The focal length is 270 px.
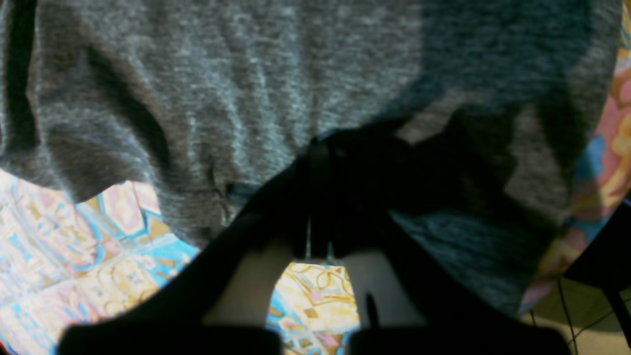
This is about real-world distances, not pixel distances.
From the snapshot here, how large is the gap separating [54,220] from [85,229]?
0.025 metres

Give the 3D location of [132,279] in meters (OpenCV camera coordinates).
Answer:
(-0.126, 0.066, 0.177)

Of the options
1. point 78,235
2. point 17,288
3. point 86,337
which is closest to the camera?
point 86,337

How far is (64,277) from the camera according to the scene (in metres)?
0.206

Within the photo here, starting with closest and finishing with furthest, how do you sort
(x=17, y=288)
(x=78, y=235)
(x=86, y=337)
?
(x=86, y=337) < (x=78, y=235) < (x=17, y=288)

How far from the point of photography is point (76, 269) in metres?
0.194

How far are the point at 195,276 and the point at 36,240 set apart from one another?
218mm

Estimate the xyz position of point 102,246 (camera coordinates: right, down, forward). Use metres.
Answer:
(-0.137, 0.042, 0.166)

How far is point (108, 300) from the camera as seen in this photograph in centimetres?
20.6

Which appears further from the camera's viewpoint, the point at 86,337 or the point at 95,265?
the point at 95,265

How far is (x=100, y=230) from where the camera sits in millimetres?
157

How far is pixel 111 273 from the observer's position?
181 mm

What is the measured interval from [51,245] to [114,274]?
0.052m

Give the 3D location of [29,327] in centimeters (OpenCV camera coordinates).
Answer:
(-35.8, 18.1, 32.0)

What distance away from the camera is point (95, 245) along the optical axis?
16.8cm

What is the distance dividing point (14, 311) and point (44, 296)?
0.427 ft

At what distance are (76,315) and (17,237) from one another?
9.8 centimetres

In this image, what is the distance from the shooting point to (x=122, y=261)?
16.9cm

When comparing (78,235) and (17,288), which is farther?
(17,288)

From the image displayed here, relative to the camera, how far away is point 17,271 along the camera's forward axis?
0.749ft

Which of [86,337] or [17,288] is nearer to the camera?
[86,337]

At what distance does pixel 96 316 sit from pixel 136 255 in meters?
0.133

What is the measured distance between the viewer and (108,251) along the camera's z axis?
167 mm
